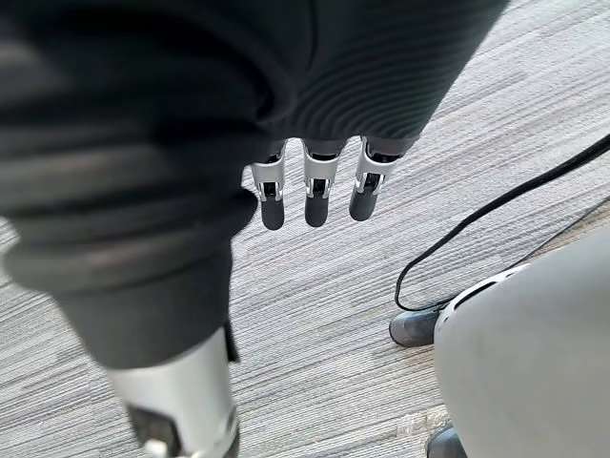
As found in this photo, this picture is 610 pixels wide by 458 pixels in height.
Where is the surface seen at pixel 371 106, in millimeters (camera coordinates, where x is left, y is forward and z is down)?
(-18, 70, -33)

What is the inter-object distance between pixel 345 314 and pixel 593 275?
0.453 metres

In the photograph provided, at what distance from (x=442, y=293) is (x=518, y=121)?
13.55 inches

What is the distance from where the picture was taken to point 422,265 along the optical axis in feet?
1.742

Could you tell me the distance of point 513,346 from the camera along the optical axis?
0.151 metres

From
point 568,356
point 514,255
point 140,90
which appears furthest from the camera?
point 514,255

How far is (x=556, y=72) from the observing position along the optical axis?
519 mm

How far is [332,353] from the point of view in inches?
21.78

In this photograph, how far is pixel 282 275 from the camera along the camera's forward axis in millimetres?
610

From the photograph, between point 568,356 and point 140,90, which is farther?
point 568,356

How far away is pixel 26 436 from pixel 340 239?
0.996m

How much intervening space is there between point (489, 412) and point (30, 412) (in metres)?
1.095

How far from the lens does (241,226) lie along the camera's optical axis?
62mm

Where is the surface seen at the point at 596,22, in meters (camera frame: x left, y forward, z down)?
(-0.564, 0.512, -0.410)

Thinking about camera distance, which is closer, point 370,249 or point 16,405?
point 370,249

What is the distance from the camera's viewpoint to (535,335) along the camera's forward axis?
0.141 m

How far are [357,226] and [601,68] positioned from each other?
517mm

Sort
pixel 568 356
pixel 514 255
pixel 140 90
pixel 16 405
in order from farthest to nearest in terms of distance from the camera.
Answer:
pixel 16 405 > pixel 514 255 > pixel 568 356 > pixel 140 90

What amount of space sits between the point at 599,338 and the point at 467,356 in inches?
3.05

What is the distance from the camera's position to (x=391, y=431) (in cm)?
50.1

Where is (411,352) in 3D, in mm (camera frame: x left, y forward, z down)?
(-205, 513, 199)

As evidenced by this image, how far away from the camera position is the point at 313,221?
0.171 m
